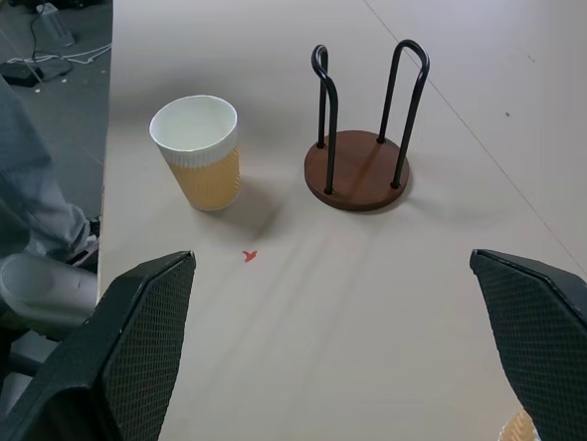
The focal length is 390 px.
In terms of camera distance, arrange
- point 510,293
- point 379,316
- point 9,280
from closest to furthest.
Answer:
1. point 510,293
2. point 379,316
3. point 9,280

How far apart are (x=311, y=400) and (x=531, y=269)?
0.738ft

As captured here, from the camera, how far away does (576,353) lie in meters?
0.066

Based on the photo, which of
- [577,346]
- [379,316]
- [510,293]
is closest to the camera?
[577,346]

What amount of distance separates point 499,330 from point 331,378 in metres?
0.209

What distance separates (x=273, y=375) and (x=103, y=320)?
235 millimetres

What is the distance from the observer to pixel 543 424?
74mm

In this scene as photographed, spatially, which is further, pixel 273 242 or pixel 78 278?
pixel 78 278

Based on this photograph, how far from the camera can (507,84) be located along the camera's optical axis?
1.549ft

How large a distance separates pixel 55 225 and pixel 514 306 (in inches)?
43.64

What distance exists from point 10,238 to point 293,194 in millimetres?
698

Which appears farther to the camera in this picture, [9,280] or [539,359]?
[9,280]

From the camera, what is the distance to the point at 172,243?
0.348 metres

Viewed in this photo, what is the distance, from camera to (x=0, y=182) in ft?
2.671

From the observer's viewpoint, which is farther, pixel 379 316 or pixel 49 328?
pixel 49 328

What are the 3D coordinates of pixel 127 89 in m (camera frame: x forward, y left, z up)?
(0.491, 0.209, 0.166)

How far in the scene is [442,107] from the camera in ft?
1.470

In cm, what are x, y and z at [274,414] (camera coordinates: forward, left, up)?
(26.5, 1.3, -13.2)

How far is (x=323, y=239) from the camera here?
346 millimetres

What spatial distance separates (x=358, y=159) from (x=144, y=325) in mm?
344

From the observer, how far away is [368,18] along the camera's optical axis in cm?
57.9

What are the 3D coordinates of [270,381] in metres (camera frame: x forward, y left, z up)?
(0.278, 0.017, -0.115)

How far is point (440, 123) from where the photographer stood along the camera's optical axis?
1.412ft
